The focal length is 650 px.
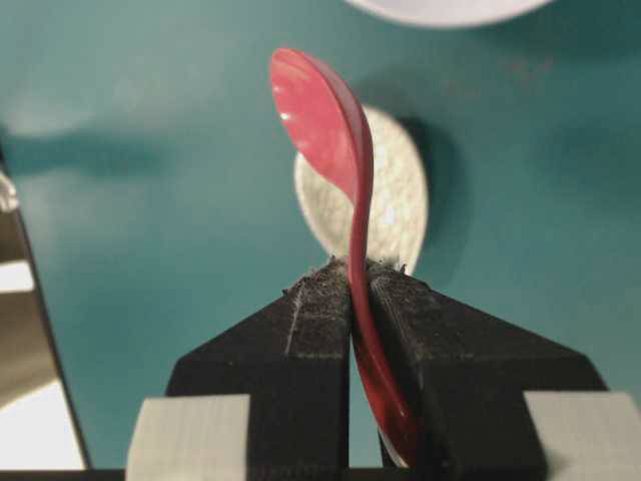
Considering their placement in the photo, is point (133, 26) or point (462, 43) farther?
point (133, 26)

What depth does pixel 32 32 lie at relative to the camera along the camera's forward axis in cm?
42.3

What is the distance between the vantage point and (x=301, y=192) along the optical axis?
321mm

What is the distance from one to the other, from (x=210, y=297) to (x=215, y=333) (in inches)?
0.82

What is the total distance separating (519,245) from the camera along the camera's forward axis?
0.307 meters

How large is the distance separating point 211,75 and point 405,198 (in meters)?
0.138

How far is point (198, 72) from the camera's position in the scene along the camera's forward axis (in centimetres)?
37.4

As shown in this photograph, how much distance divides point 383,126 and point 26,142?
254 mm

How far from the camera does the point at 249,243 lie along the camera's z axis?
0.364m

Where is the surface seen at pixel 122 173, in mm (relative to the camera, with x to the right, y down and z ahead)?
(-118, -46, 398)

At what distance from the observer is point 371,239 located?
0.326 metres

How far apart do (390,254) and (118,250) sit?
0.177 metres

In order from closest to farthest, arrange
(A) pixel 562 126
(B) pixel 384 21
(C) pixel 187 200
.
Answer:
(A) pixel 562 126 → (B) pixel 384 21 → (C) pixel 187 200

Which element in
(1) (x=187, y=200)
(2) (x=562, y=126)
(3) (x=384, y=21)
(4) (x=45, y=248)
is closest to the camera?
(2) (x=562, y=126)

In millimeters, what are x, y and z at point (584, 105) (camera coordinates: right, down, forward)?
(121, -65, 294)

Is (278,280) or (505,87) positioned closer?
(505,87)

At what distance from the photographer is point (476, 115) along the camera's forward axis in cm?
31.3

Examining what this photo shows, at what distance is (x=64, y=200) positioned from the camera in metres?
0.416

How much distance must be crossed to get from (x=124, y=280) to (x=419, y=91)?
20.9cm

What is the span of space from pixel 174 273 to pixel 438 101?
180 millimetres

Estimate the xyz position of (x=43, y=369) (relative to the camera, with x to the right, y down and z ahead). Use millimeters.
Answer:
(-180, 79, 430)

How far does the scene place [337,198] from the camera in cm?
33.1

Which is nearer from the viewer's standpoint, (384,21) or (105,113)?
(384,21)
